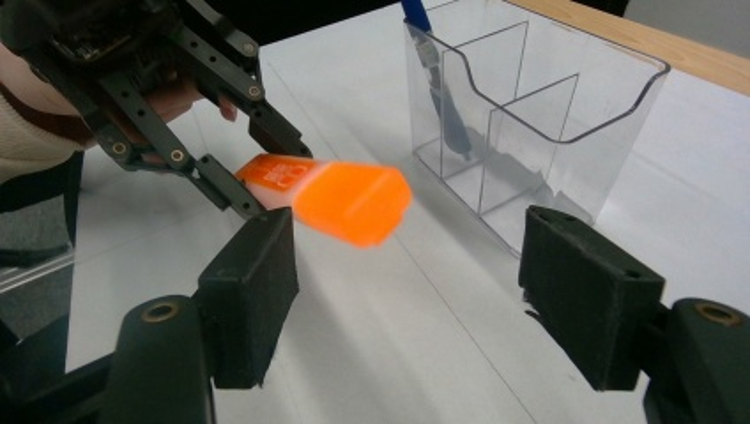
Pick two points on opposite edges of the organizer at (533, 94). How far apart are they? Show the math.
True span ≈ 13.0 cm
Opposite edges: (409, 89), (619, 168)
Span in pixels = sqrt((619 - 409)^2 + (168 - 89)^2) = 224 px
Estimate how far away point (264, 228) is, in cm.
8.7
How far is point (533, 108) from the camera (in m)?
0.202
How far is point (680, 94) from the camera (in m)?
0.308
